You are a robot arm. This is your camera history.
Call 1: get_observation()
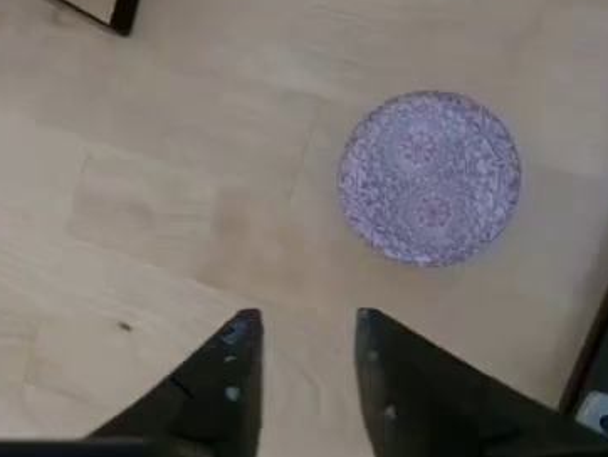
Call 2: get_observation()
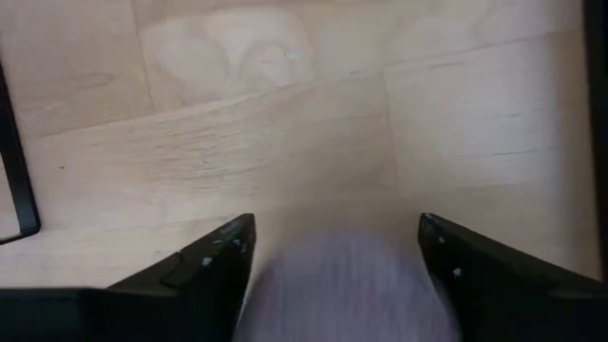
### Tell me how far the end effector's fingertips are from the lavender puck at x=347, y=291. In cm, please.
2.7

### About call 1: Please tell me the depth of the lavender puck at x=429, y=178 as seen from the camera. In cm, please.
18.6

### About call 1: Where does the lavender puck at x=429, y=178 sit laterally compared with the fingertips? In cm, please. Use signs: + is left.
-5.0

